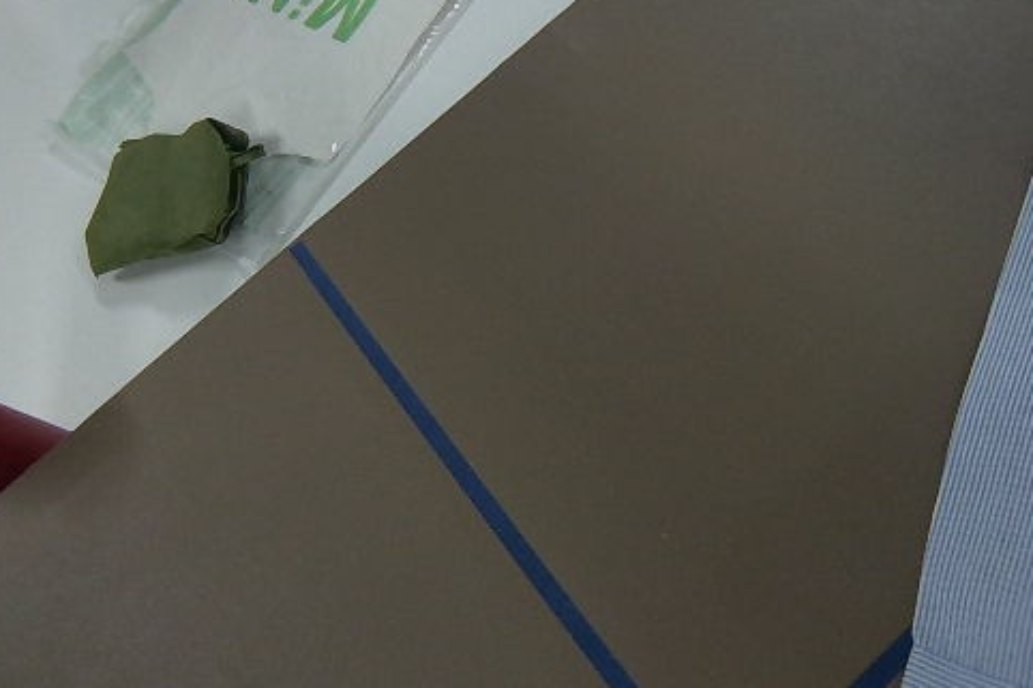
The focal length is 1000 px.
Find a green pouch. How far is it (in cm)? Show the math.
Pixel: (161, 196)
Opposite edges: (93, 215), (250, 171)
Apparent size = sqrt((250 - 93)^2 + (215 - 171)^2) = 163 px
Real size: about 12.3 cm
Distance from the camera = focal length * real size / apparent size = 1000 * 12.3 / 163 = 75.5 cm
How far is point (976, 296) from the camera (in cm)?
47.6
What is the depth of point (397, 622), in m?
0.484
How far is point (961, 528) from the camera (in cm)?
42.9
